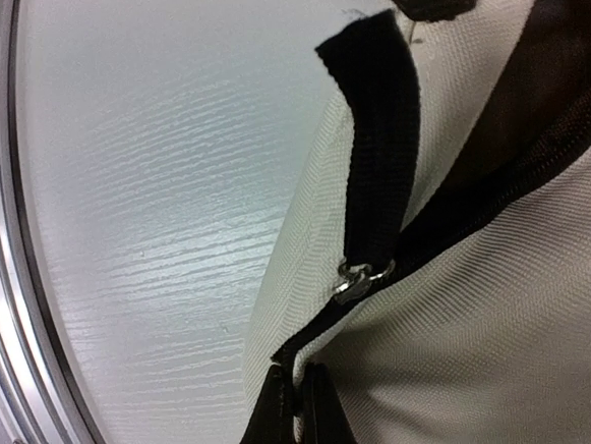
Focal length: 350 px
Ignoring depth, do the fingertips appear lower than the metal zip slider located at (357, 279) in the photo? Yes.
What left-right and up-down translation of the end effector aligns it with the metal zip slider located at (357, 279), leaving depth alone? 0.013 metres right, 0.023 metres up.
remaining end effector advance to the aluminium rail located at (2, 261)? 0.057 metres.
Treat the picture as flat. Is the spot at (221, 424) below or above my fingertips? Below.
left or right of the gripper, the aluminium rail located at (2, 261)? Left.
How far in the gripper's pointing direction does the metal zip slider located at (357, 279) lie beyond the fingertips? 0.017 metres.
